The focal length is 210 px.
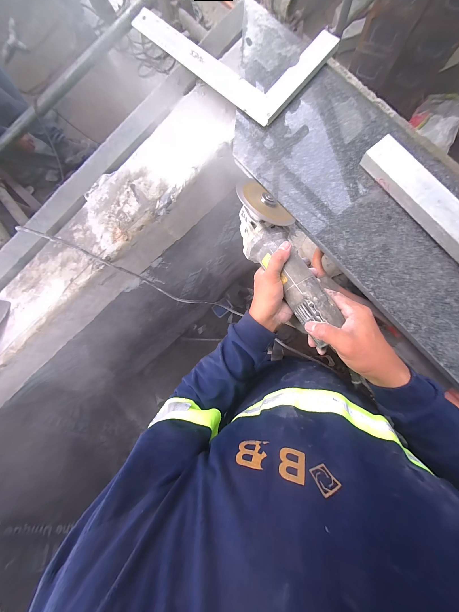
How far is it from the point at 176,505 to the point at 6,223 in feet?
5.305

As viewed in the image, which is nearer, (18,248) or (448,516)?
(448,516)

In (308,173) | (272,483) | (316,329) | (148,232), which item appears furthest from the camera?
(148,232)

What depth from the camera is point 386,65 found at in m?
1.118

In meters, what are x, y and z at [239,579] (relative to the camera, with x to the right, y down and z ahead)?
(0.007, 0.175, 0.133)

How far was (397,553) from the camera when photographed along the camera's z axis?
146mm

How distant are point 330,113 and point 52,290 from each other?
609 millimetres

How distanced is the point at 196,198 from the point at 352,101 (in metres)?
0.308

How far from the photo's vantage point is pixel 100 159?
41.5 cm

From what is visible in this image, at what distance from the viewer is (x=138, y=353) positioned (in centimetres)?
111.0

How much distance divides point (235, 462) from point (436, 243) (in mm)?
397

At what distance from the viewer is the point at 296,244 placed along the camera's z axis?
22.56 inches

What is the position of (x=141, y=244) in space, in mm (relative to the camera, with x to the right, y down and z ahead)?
(-186, -131, 449)

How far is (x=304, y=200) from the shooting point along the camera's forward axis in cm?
33.7

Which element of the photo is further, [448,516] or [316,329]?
[316,329]

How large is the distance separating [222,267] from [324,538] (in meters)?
0.835

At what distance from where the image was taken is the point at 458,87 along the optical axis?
1.244 metres

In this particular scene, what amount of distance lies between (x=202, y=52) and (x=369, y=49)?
139.4cm

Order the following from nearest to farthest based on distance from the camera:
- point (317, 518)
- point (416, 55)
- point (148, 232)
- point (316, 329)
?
point (317, 518) < point (316, 329) < point (148, 232) < point (416, 55)

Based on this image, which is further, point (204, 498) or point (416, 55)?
point (416, 55)

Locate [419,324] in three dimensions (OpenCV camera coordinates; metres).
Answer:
(0.281, 0.026, 0.302)

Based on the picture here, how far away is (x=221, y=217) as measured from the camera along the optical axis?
560mm

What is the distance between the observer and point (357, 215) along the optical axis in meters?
0.322
